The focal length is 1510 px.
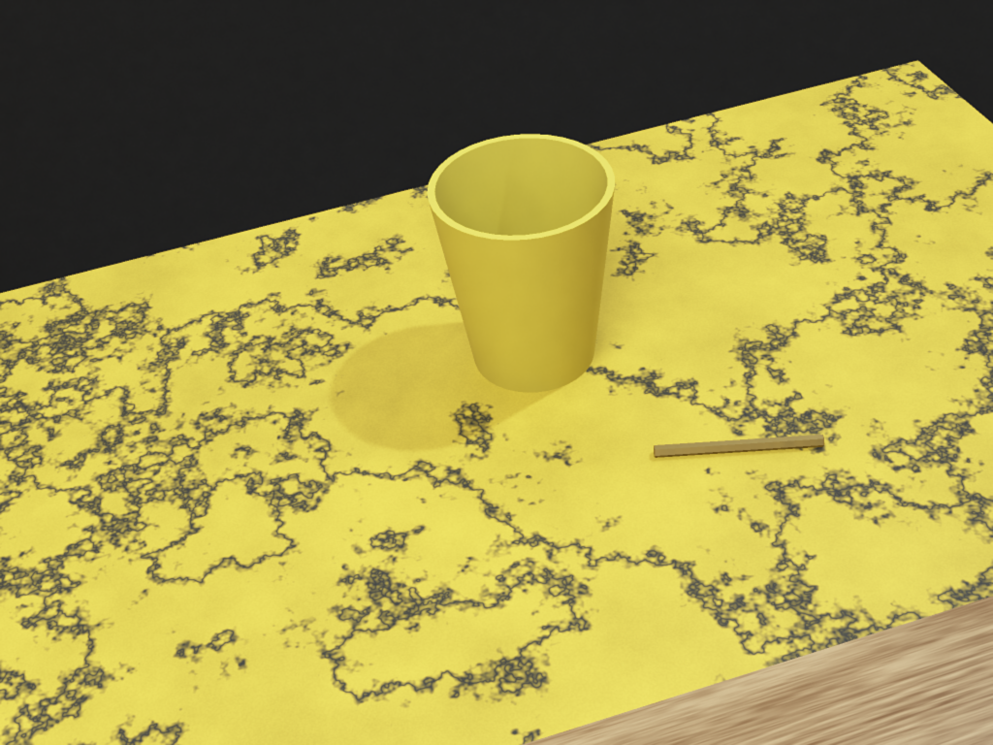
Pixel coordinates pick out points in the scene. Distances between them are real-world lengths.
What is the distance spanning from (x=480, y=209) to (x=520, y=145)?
0.104ft

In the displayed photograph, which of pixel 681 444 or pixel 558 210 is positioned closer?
pixel 681 444

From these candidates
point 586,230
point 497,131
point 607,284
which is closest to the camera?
point 586,230

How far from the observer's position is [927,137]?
0.765m

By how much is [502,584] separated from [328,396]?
135mm

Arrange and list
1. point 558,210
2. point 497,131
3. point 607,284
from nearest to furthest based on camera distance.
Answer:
point 558,210 → point 607,284 → point 497,131

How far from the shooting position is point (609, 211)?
597 millimetres

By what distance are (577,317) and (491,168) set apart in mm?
75

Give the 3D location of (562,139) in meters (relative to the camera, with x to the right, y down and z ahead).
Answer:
(0.028, -0.097, 0.626)

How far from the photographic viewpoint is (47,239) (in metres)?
2.417

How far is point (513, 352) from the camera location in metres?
0.623

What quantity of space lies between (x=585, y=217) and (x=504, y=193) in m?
0.069

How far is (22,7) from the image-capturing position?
3.058 meters

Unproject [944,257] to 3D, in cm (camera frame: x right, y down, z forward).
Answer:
(20.5, -5.3, 68.9)

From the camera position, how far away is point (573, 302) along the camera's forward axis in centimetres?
60.8

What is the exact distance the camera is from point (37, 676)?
0.544 meters

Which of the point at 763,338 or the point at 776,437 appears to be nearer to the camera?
the point at 776,437

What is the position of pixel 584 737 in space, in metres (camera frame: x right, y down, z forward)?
(0.029, 0.122, 0.505)

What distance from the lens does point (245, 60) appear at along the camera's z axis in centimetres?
281.5

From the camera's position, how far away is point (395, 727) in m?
0.515

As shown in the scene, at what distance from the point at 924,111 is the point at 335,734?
18.33 inches

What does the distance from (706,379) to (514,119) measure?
199.4 centimetres

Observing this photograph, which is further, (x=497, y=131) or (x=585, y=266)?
(x=497, y=131)
